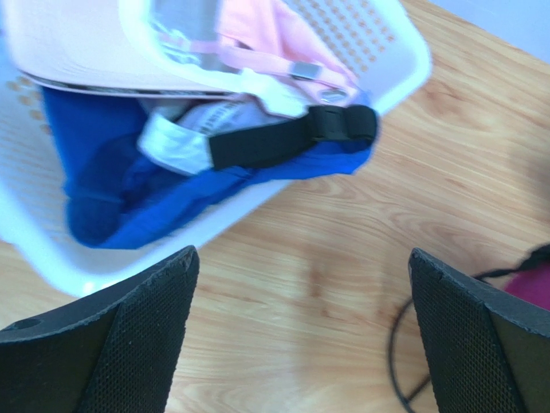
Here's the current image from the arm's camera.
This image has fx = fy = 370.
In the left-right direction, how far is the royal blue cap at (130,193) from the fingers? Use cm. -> left: 11.9
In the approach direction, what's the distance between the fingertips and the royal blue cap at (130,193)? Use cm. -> 8.9
